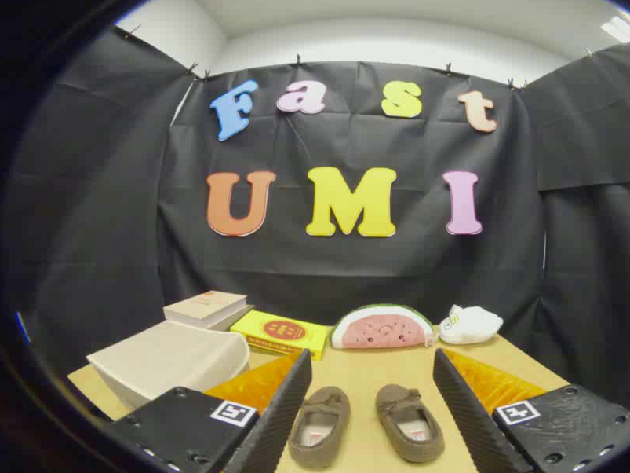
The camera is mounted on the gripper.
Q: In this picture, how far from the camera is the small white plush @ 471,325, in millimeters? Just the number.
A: 574
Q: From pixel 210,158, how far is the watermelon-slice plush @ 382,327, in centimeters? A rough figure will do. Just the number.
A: 119
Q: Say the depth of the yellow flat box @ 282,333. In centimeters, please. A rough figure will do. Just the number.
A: 67
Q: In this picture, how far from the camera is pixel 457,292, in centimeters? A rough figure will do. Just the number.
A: 90
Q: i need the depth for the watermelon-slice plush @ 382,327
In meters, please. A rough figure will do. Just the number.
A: 0.63
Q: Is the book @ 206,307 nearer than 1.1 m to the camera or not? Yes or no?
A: yes
